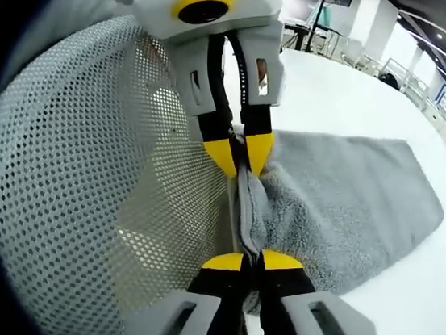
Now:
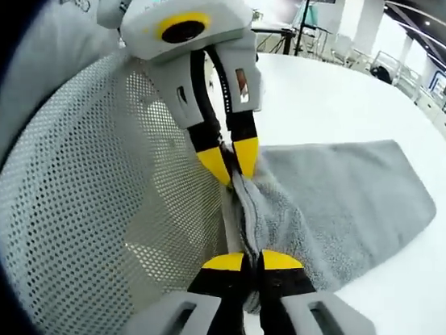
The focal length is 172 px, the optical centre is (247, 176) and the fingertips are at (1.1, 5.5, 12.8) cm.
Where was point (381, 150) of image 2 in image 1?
[393, 148]
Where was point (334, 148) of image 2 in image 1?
[349, 140]
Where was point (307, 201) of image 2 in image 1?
[324, 190]
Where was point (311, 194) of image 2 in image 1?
[328, 184]
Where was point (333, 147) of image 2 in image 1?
[348, 138]
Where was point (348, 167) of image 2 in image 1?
[364, 161]
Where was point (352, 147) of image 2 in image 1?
[367, 141]
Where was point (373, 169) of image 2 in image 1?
[387, 165]
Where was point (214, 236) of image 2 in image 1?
[214, 228]
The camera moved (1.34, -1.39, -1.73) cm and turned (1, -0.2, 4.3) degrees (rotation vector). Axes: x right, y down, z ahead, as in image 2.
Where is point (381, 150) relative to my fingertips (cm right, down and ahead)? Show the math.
Match in image 1: (393, 148)
Lens distortion: too large to triangulate
Depth by eye ≈ 22.1 cm
Right of the camera ≈ 22.3 cm
Down from the camera ≈ -4.3 cm
Offset = (right, down, depth) - fingertips = (22.3, -4.3, 22.1) - (1.1, 5.5, 12.8) = (21.2, -9.8, 9.3) cm
Would the fingertips close on that exact spot? no
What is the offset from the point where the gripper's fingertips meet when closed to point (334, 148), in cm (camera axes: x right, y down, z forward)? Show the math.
Match in image 1: (349, 140)
Lens distortion: too large to triangulate
Depth by eye ≈ 21.5 cm
Right of the camera ≈ 12.0 cm
Down from the camera ≈ -3.8 cm
Offset = (right, down, depth) - fingertips = (12.0, -3.8, 21.5) - (1.1, 5.5, 12.8) = (10.9, -9.3, 8.7) cm
Would the fingertips close on that exact spot? no
